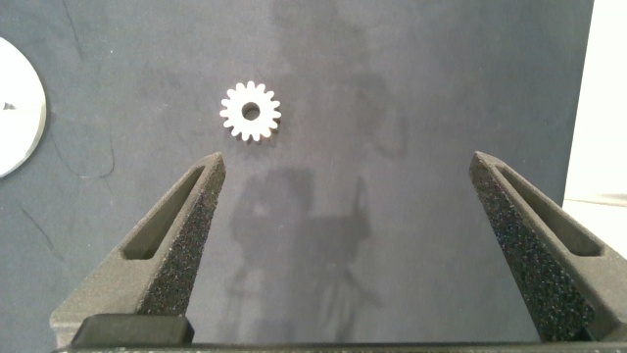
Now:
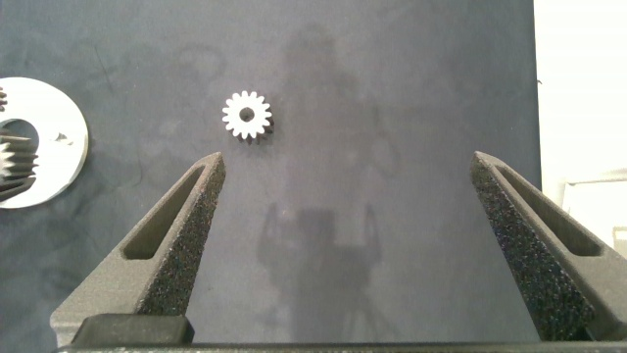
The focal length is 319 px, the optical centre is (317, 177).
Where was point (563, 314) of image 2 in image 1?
on the gripper
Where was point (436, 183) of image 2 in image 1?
[452, 213]
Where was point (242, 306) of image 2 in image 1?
[221, 326]
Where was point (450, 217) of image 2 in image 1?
[460, 250]
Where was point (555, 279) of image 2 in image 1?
on the gripper
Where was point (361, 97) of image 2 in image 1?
[384, 104]
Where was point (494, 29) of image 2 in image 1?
[543, 45]
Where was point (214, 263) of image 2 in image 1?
hidden
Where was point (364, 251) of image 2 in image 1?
[364, 279]
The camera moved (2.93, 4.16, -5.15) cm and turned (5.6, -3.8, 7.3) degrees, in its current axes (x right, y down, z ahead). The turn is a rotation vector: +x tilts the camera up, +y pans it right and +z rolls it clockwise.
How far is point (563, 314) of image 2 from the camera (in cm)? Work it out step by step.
Match in image 1: it moves with the camera, so can't triangulate
Estimated depth ≈ 7.5 cm
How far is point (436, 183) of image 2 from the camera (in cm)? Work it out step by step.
Match in image 1: (452, 213)
Lens distortion: small
With the camera's turn undone = (452, 213) rotated by (-5.6, 3.8, -7.3) degrees = (485, 227)
Disparity in x = 485 − 436 = 49 px
Pixels from centre = 485 − 317 = 168 px
Depth = (focal length × move right − pixels from centre × move ahead) / disparity = (319 × 2.93 − 168 × (-5.15)) / 49 = (934.67 − (-865.2)) / 49 = 1799.87 / 49 = 36.7 cm
